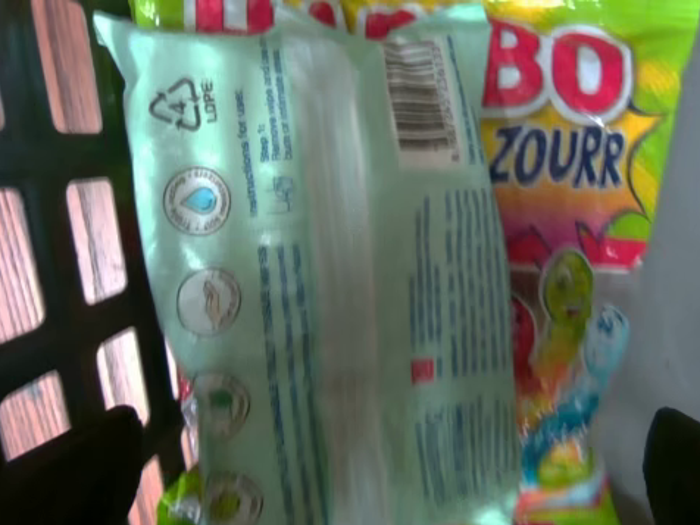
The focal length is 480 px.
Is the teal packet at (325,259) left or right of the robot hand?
Left.

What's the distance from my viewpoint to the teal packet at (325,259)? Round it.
0.09 metres.

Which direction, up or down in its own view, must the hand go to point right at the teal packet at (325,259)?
Up.

